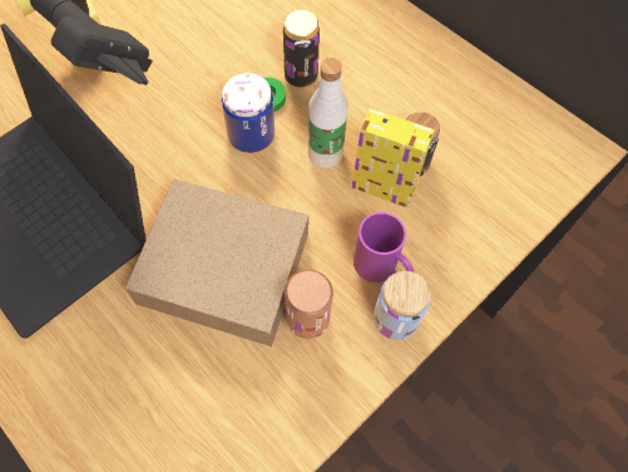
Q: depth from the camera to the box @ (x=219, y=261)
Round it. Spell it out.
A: ninety-six centimetres
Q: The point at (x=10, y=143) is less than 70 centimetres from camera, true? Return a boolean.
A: false
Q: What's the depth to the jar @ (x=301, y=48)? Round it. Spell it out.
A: one hundred eight centimetres
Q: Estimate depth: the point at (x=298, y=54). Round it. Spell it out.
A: one hundred ten centimetres
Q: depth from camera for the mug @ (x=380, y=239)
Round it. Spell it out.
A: one hundred three centimetres
